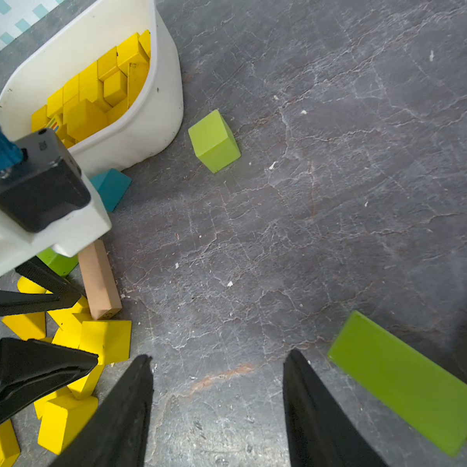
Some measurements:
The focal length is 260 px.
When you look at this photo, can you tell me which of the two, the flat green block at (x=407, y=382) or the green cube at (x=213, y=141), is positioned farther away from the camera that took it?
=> green cube
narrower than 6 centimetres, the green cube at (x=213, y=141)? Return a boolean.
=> True
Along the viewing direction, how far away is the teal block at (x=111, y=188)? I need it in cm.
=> 26.7
